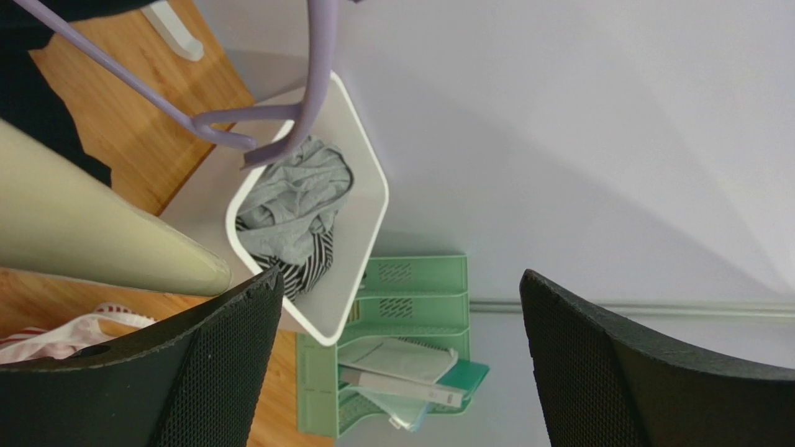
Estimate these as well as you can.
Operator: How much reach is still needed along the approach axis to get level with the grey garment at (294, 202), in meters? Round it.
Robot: That'd be 0.30 m.
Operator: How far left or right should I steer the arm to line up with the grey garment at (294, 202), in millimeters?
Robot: I'd say 151 mm to the left.
